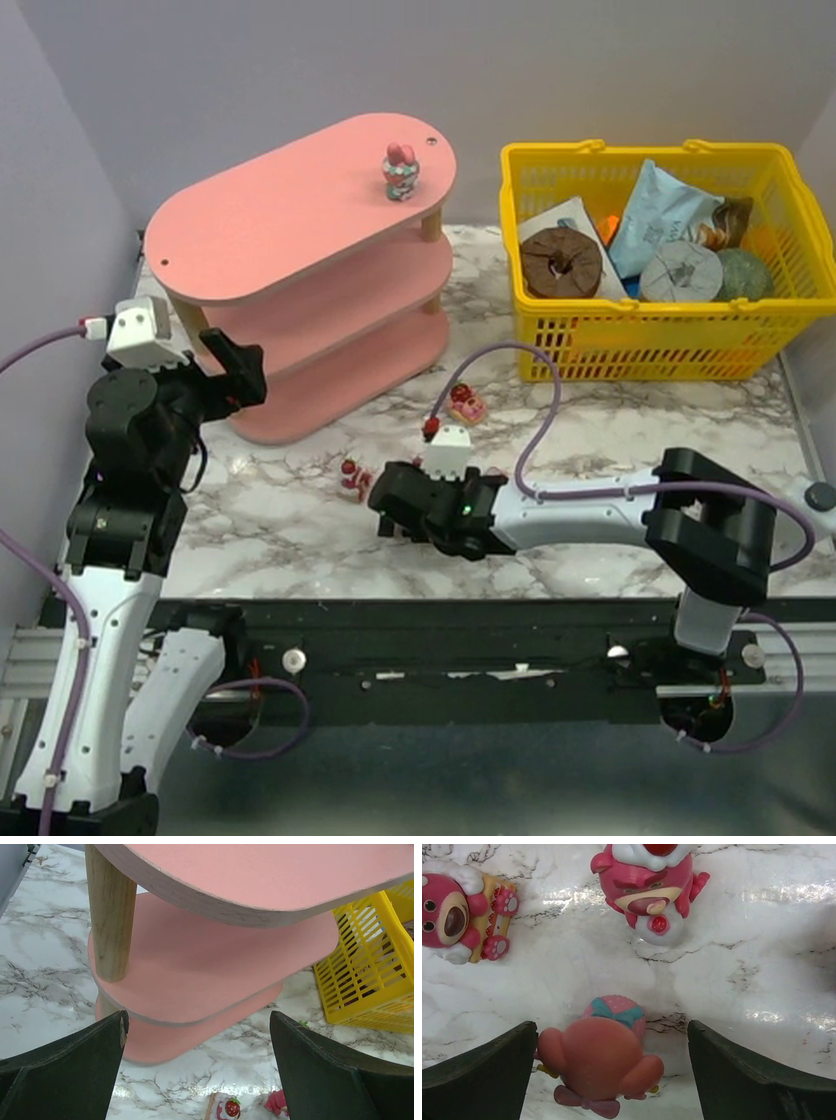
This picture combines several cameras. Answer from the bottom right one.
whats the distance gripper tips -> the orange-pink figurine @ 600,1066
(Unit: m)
0.033

